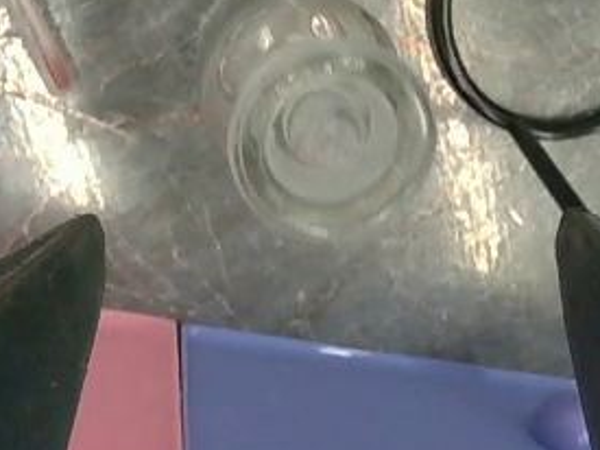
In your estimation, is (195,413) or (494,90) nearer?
(195,413)

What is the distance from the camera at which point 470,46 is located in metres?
0.243

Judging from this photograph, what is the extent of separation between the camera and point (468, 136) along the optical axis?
25.3 centimetres

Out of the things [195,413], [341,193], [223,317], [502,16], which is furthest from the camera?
[223,317]

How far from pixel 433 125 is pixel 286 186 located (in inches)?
4.00

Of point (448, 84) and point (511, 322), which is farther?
point (511, 322)

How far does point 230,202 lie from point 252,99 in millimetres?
102

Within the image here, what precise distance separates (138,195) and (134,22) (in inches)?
1.92

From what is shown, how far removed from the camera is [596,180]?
0.264 metres

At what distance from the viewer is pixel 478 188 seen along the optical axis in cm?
26.0

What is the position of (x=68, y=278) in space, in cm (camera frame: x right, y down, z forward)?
(-3.5, 0.8, 13.4)

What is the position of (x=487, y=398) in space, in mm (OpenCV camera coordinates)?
(58, 52, 266)

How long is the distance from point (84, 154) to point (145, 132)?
1.8 cm

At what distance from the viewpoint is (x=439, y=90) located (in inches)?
9.69

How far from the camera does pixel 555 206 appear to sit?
26.6 cm

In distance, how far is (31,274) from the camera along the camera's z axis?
4.67 inches

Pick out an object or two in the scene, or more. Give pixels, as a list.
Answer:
- clear little bottle (317, 129)

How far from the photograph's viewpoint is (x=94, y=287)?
5.84 inches
